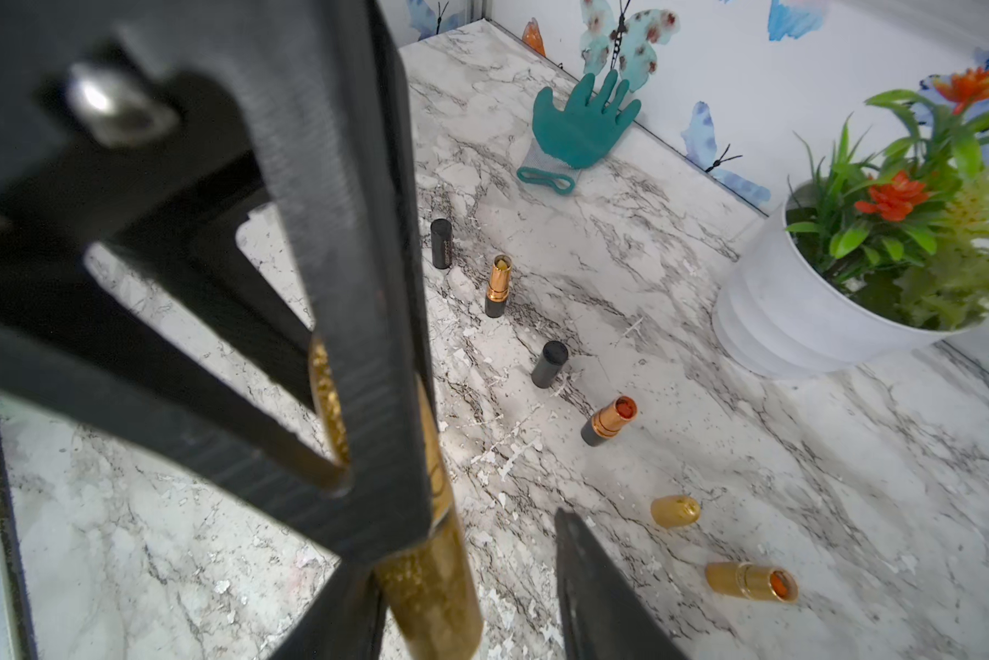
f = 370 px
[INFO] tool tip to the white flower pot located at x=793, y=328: 11.7 inches
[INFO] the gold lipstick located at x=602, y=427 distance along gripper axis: 5.6 inches
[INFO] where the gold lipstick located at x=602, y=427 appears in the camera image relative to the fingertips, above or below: Above
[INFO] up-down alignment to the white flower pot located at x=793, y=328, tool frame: Down 1.2 inches
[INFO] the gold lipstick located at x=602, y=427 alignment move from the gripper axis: Right 3.8 inches / down 3.5 inches
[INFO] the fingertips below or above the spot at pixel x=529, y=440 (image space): Below
